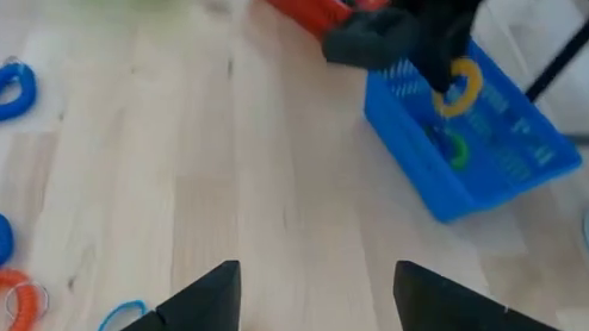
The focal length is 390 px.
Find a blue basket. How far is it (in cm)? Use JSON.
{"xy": [522, 154], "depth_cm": 32.7}
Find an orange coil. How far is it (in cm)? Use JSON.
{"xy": [4, 279], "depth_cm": 24.5}
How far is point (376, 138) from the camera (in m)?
0.350
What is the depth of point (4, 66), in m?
0.320
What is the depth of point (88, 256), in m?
0.264
